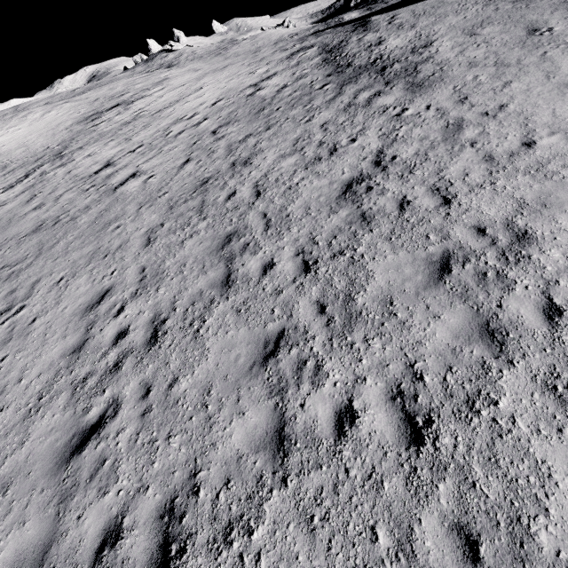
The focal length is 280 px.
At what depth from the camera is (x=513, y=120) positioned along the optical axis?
899 centimetres

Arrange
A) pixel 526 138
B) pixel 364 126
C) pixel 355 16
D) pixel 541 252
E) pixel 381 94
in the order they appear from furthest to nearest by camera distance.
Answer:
1. pixel 355 16
2. pixel 381 94
3. pixel 364 126
4. pixel 526 138
5. pixel 541 252

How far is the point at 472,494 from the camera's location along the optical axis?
12.4ft

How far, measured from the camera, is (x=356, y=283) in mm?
6496

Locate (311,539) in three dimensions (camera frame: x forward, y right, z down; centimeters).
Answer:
(387, 38, 348)

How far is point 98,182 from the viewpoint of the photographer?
46.1ft

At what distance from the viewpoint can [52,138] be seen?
21.0 meters

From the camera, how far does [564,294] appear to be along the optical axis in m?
5.21

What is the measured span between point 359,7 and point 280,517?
69174mm

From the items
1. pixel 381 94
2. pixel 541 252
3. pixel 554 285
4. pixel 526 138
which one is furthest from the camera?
pixel 381 94

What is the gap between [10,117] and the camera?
972 inches

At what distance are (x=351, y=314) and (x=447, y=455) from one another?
9.22 ft

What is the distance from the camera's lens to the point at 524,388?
442 cm

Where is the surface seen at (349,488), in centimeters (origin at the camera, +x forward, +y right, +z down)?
(413, 95, 298)

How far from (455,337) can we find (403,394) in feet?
4.84

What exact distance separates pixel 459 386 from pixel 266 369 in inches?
132

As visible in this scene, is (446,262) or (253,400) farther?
(446,262)

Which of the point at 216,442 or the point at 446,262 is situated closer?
the point at 216,442

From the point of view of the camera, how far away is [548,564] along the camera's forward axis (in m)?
3.27

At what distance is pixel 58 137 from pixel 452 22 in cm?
2715

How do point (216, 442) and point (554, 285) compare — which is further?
point (554, 285)

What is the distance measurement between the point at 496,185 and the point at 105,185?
15.6m

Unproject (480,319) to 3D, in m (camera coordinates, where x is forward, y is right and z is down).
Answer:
(5.27, 3.64, 0.67)
